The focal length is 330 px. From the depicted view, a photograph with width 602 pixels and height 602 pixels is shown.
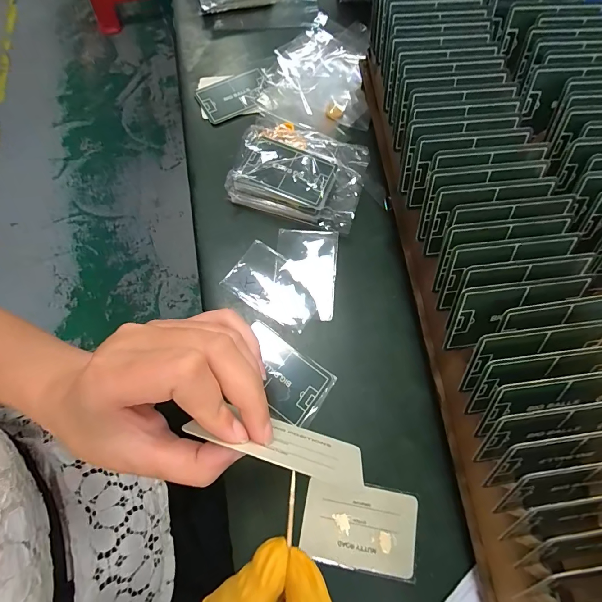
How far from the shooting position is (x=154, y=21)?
59.22 inches

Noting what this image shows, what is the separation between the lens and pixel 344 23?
405 millimetres

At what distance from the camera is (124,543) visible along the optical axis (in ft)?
0.993

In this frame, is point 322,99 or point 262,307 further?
point 322,99

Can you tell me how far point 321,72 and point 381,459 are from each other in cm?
40.3

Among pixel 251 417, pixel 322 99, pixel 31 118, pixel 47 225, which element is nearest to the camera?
pixel 251 417

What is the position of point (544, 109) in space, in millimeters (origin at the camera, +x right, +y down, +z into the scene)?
(196, -154, 266)

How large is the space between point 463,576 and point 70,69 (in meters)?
2.057

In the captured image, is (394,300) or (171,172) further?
(171,172)

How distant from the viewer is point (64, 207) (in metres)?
1.190

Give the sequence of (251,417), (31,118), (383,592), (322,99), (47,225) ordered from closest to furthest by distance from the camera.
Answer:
(251,417)
(383,592)
(322,99)
(47,225)
(31,118)

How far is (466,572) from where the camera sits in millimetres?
244

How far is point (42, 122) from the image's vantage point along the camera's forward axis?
52.54 inches

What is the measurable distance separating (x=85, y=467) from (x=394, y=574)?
0.282 meters

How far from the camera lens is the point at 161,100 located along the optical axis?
1.348m

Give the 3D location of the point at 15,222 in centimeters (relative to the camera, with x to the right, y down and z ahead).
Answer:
(-101.2, -27.9, 117.3)

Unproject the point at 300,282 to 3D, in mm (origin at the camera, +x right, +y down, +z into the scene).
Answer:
(0, -18, 313)

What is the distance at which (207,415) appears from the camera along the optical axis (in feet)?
0.458

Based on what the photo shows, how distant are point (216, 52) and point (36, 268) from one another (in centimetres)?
103.8

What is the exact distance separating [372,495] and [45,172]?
1546 mm

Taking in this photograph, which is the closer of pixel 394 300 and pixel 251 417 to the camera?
pixel 251 417

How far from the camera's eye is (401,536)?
0.817ft

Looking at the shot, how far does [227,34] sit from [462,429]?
0.501m
